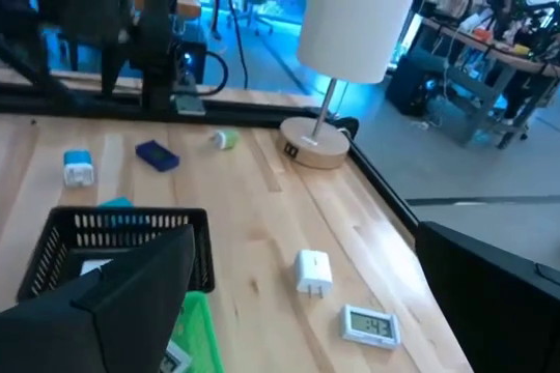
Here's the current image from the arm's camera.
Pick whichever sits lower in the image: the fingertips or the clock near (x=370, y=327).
The clock near (x=370, y=327)
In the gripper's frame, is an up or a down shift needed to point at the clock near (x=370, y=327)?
Down
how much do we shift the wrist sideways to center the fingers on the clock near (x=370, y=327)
8.5 cm to the right
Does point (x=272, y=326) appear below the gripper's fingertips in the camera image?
Yes
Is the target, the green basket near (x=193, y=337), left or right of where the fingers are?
Left
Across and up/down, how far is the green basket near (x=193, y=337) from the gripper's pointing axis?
9.1 cm to the left, then 17.9 cm down
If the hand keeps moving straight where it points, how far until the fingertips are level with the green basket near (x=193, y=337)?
14.0 cm
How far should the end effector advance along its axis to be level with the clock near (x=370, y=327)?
19.2 cm
